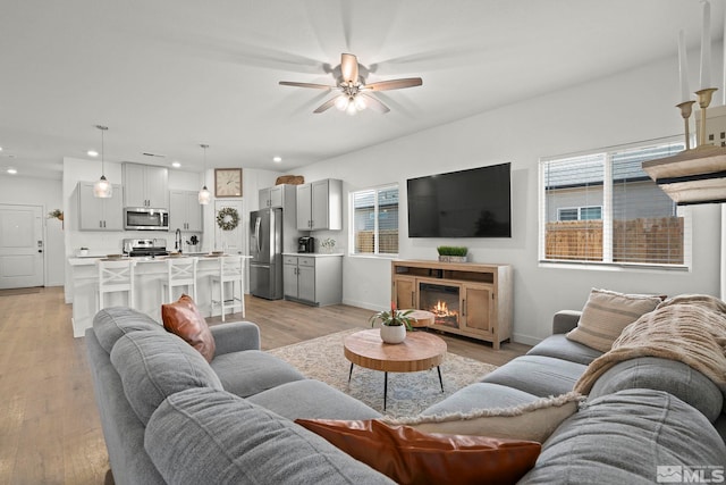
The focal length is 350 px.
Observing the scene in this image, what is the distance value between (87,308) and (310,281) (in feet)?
10.3

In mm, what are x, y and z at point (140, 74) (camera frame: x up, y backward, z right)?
(1581, -3256, -2099)

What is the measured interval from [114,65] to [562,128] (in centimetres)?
439

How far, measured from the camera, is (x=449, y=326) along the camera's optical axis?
4266 mm

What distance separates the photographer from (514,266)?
160 inches

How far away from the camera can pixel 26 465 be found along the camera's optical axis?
190 centimetres

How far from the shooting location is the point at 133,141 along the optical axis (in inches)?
215

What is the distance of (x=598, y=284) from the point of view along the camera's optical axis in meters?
3.42

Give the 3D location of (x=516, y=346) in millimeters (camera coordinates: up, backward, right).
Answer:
(-1166, -3861, 1717)

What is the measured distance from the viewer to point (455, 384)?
2.85 metres

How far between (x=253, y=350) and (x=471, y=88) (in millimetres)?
3251

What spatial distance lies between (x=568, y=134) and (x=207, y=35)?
11.6 ft

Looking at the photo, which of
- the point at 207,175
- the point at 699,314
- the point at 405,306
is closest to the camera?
the point at 699,314

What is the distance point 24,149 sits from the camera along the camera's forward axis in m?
5.84

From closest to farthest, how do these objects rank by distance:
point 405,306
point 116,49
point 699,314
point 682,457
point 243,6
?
point 682,457 → point 699,314 → point 243,6 → point 116,49 → point 405,306

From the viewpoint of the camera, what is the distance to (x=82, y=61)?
301cm

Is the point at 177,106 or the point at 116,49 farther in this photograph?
the point at 177,106

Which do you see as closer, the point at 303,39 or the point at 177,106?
the point at 303,39

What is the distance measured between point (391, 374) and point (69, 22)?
12.1ft

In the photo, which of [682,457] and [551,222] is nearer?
[682,457]

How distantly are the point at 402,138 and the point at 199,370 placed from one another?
4824 millimetres

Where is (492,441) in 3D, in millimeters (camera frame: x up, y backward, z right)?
(-412, -717, 270)

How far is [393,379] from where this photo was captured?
2.95 m
